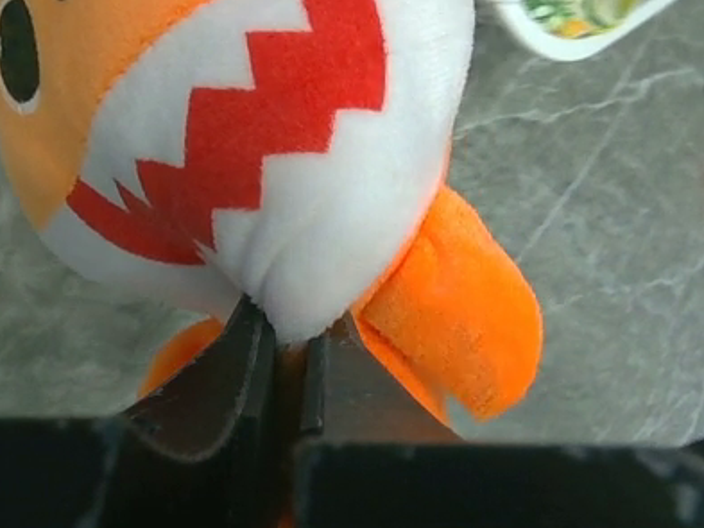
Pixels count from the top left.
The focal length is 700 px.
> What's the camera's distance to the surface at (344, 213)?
4.5 inches
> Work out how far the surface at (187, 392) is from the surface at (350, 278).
1.6 inches
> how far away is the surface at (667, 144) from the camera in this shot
22.8 inches
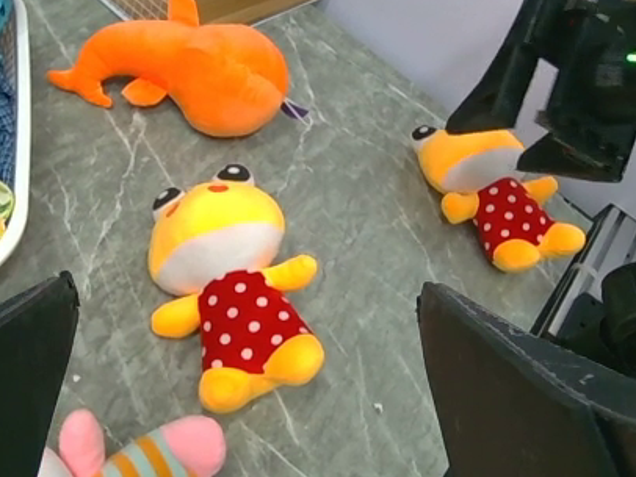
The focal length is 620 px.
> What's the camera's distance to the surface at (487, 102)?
17.1 inches
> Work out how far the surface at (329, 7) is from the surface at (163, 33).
14.6 inches
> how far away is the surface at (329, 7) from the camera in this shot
34.8 inches
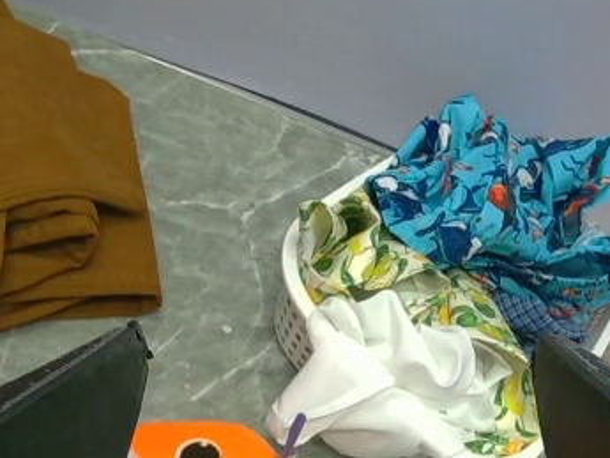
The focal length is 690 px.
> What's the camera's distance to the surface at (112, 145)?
21.8 inches
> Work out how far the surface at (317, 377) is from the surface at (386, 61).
14.3 inches
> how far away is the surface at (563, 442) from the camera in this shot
4.7 inches
